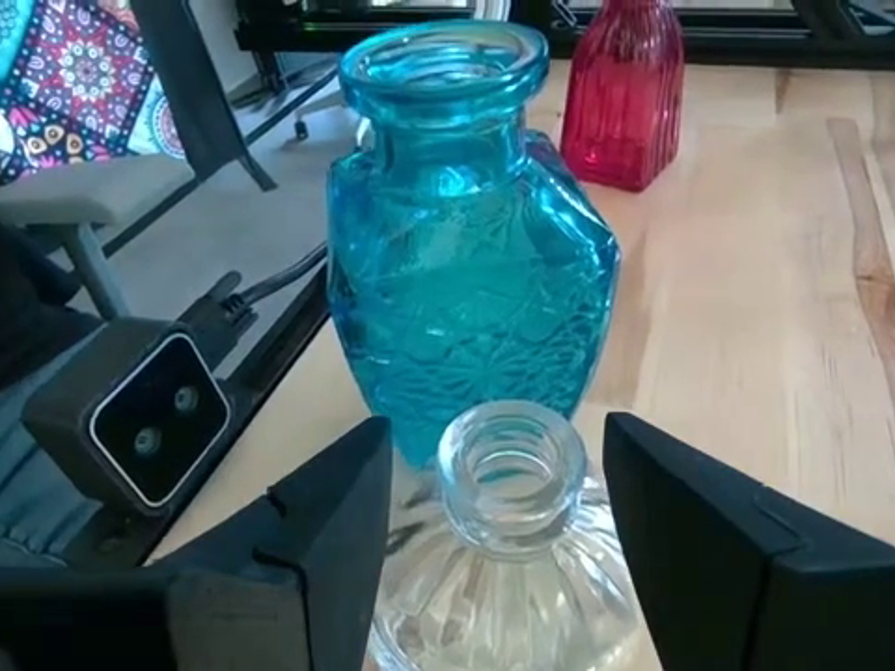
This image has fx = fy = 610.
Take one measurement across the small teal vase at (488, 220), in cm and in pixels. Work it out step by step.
Physical size ≈ 6.4 cm
Edges: (329, 275), (580, 189)
Size in pixels = sqrt((580 - 329)^2 + (275 - 189)^2) = 265 px
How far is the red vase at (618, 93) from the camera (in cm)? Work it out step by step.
Physical size ≈ 5.9 cm
Edges: (569, 89), (680, 98)
Size in pixels = sqrt((680 - 569)^2 + (98 - 89)^2) = 111 px
Distance from the camera = focal length * physical size / size in pixels = 610 * 5.9 / 111 = 32.4 cm
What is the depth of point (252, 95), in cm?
266.1
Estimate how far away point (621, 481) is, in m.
0.093
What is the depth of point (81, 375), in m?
0.169
